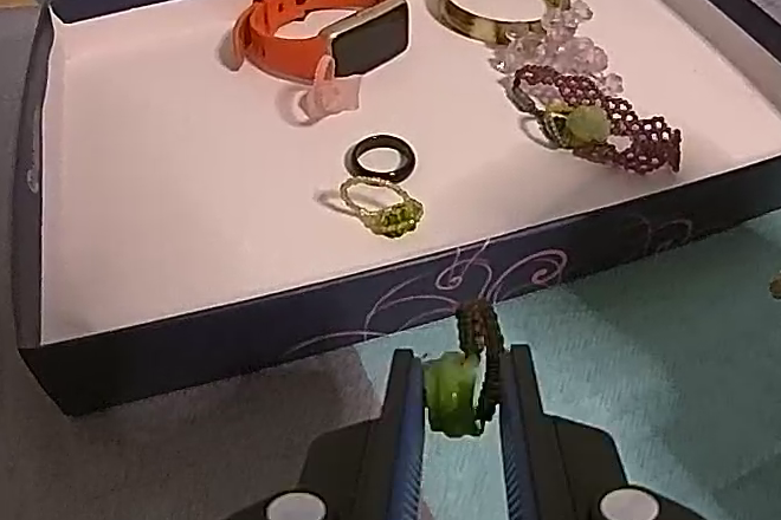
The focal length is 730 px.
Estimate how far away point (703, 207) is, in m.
0.22
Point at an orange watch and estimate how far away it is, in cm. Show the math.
Pixel: (375, 32)
Edges: (233, 39), (407, 16)
Apparent span = √((407 - 233)² + (39 - 16)²) = 176 px
Physical span ≈ 7.1 cm
Distance from the camera = focal length × physical span / apparent span = 730 × 7.1 / 176 = 29.4 cm
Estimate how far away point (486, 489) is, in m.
0.17
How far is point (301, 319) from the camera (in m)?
0.18
